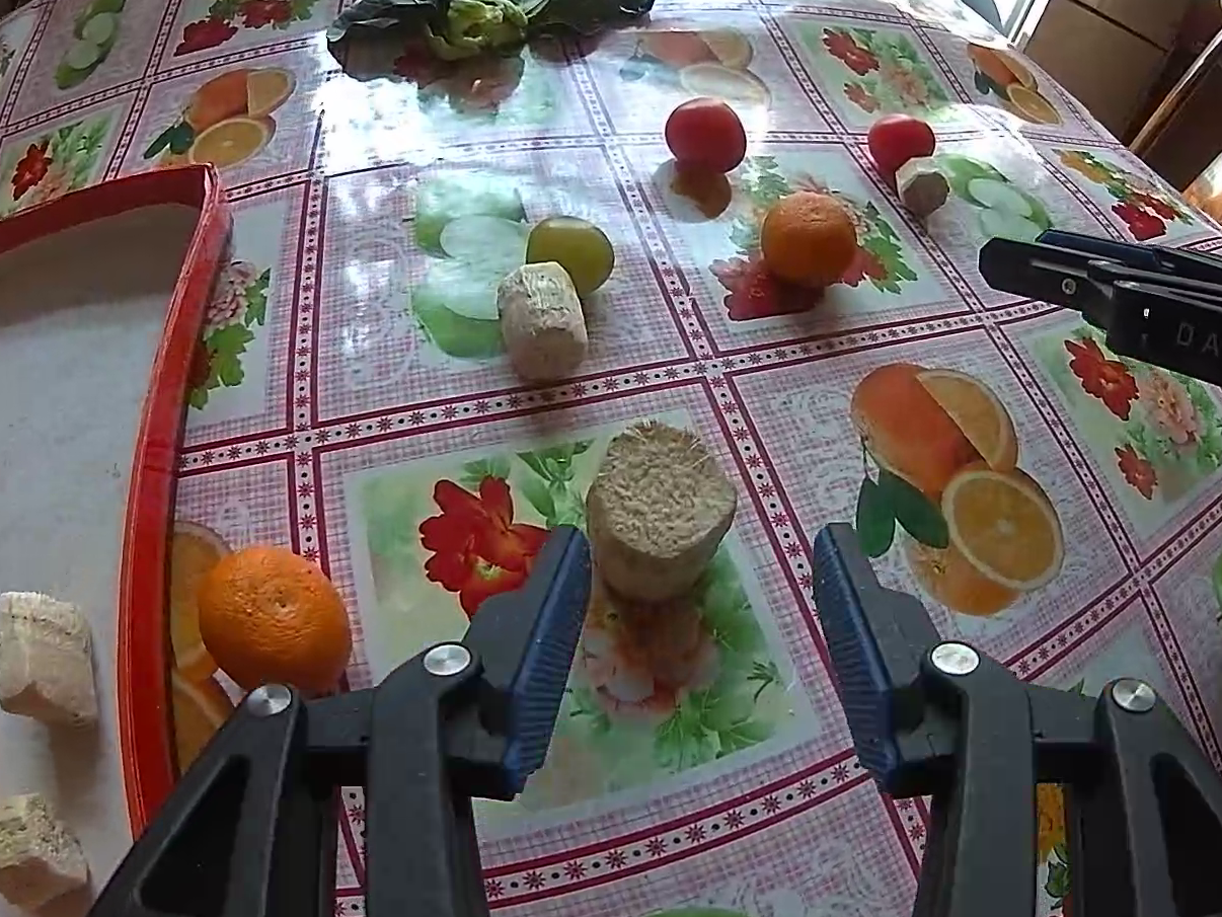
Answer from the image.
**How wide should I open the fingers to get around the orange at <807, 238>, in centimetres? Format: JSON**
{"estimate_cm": 3.3}

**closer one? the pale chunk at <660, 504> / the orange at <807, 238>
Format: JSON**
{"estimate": "pale chunk"}

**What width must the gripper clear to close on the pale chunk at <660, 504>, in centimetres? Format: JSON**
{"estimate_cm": 3.1}

